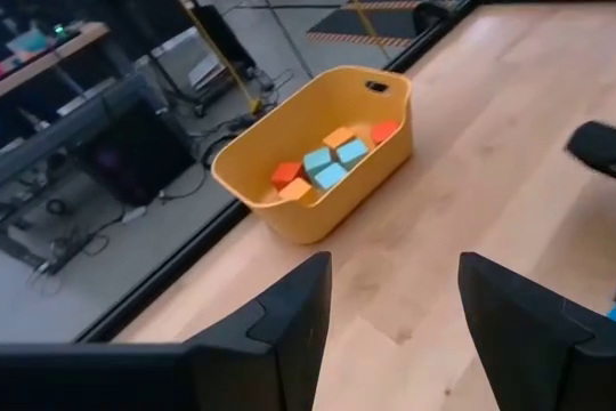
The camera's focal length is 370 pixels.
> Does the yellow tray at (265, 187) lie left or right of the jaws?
From the hand's current position, the yellow tray at (265, 187) is to the left.
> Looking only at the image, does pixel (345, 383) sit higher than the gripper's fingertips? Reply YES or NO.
NO.
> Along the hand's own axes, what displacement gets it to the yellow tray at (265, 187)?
In the end effector's own frame, reaching the yellow tray at (265, 187) takes a move of 123 millimetres left, 70 millimetres down and 326 millimetres forward.
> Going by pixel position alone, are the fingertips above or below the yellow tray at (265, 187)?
In the image, the fingertips are below the yellow tray at (265, 187).
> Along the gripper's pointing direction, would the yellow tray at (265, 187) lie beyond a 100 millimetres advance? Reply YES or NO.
YES
